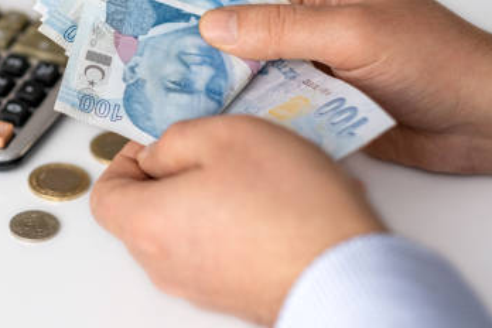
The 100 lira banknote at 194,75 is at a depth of 570 mm.
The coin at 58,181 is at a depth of 568 mm.
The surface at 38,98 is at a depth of 600 mm.
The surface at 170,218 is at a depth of 482 mm.
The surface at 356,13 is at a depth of 544 mm.
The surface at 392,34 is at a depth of 544 mm.
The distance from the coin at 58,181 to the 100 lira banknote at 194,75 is 71 mm.
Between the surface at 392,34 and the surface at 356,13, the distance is 16 mm.
